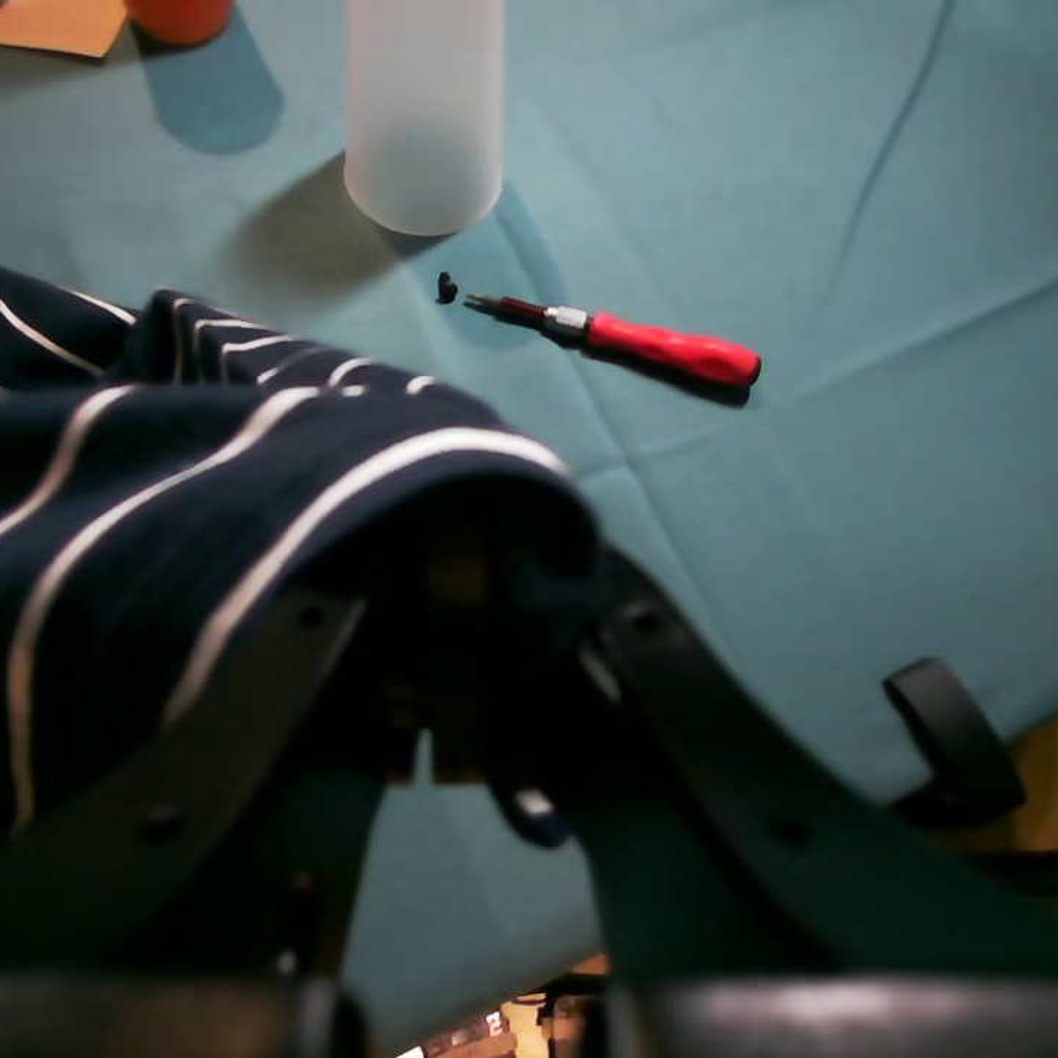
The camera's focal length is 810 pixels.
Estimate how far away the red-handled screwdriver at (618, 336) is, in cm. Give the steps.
Real size: about 14.4 cm
Opposite edges: (466, 298), (758, 371)
Apparent size = sqrt((758 - 466)^2 + (371 - 298)^2) = 301 px
Depth = focal length * real size / apparent size = 810 * 14.4 / 301 = 38.8 cm
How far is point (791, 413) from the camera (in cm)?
38.7
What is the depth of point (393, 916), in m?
0.285
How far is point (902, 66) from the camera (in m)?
0.483
